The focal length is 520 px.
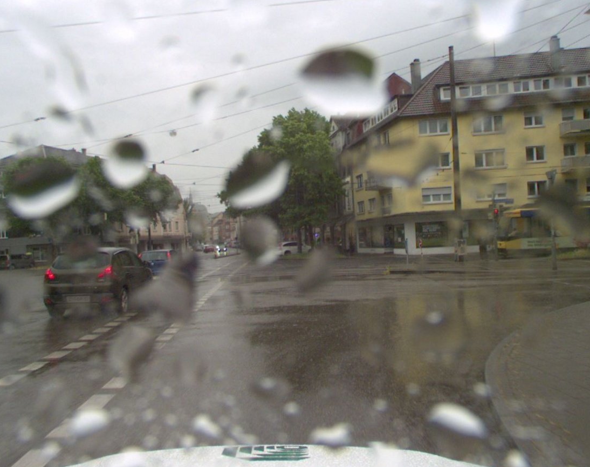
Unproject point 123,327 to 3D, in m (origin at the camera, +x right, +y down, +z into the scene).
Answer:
(-3.46, 1.86, 10.19)

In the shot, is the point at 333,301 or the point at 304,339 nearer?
the point at 304,339

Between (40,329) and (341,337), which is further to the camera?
(40,329)

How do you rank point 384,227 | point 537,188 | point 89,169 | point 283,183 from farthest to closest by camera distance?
point 89,169
point 384,227
point 283,183
point 537,188

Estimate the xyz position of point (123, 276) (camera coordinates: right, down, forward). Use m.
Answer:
(-3.87, 0.94, 11.38)

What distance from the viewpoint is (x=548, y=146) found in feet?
141

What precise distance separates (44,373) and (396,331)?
720 cm

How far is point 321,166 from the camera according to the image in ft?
168

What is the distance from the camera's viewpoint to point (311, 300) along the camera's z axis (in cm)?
1400

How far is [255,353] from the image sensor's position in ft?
24.4

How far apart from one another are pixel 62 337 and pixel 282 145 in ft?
131

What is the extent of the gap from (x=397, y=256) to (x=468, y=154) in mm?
9771

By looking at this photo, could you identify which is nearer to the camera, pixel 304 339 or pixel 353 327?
pixel 304 339

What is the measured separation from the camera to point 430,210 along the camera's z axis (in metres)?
43.7

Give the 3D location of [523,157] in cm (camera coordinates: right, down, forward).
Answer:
(1788, -587, 4303)

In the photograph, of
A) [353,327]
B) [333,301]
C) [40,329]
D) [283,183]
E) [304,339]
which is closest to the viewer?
[304,339]

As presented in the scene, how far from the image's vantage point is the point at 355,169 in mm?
56712

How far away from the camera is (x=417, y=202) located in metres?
43.7

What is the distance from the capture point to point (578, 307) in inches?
429

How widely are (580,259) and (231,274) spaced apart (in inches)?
720

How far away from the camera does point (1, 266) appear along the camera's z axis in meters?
64.2

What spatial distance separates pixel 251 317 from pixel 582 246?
90.4 ft

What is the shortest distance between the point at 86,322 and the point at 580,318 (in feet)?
30.9
